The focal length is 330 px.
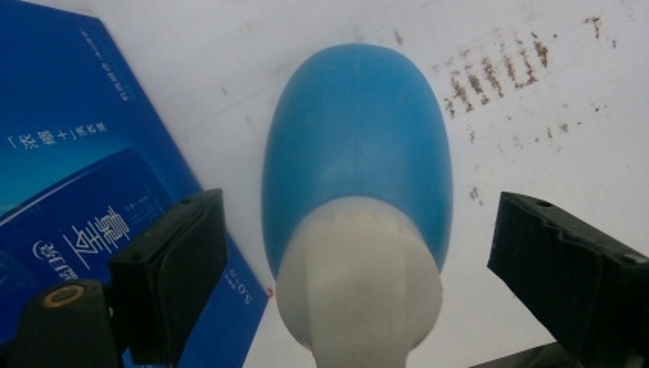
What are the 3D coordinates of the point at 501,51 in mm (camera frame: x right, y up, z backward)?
(117, 88, -219)

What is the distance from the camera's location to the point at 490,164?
243 mm

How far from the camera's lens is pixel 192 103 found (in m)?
0.242

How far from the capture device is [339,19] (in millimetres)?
218

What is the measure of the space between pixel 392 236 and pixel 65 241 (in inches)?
5.89

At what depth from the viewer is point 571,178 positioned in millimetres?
243

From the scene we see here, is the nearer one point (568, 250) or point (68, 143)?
point (568, 250)

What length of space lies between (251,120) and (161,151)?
0.066 m

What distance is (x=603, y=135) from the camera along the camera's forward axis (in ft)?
0.761

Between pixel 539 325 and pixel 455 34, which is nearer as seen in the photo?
pixel 455 34

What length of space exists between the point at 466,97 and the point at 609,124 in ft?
0.337

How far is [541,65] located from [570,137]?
0.186ft

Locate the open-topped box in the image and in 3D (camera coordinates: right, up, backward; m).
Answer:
(69,190), at (-0.119, -0.003, -0.153)

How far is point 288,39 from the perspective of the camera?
224mm

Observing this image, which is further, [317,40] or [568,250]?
[317,40]

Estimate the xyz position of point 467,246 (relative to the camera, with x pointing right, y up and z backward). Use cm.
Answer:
(11.4, -4.9, -26.5)

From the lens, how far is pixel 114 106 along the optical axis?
0.203 metres

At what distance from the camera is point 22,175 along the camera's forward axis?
0.447 ft
